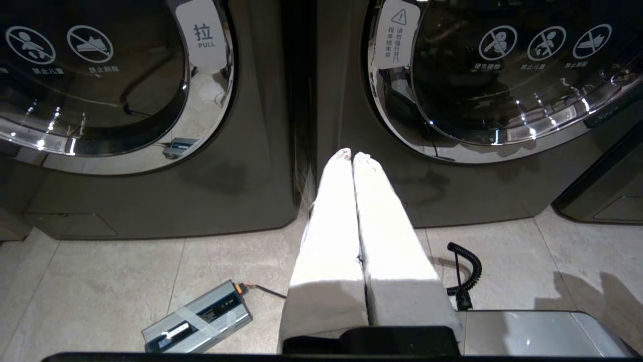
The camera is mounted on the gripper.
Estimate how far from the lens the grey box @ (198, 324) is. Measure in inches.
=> About 28.0 in.
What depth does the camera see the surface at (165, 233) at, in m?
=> About 0.843 m.
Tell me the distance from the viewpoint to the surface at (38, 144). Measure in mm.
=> About 561 mm.
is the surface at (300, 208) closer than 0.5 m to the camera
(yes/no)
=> No.
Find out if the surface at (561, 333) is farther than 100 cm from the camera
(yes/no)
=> No.
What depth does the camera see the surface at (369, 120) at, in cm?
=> About 58.0 cm.
